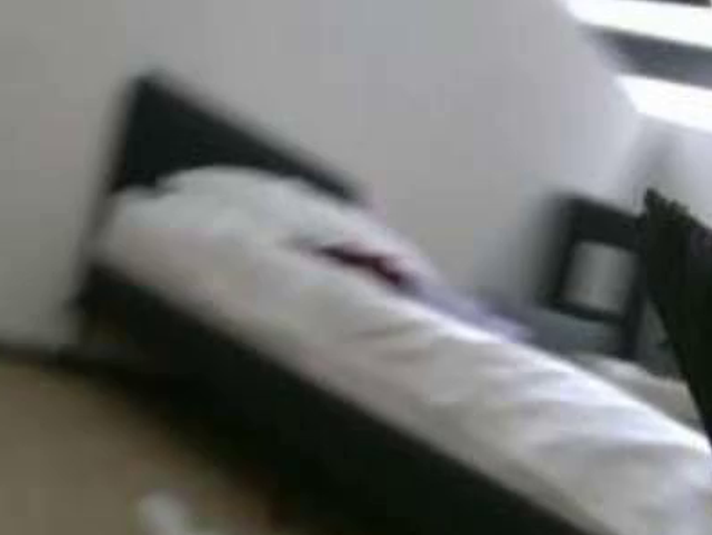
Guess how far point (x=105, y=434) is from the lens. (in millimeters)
roughly 2465 mm
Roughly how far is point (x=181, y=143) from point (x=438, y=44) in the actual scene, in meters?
roughly 1.718 m
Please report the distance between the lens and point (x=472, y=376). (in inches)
roughly 83.8 in
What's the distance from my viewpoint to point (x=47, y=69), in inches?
roughly 103.7 in
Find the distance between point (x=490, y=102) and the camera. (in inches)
roughly 193.5 in
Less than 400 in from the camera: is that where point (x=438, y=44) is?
yes
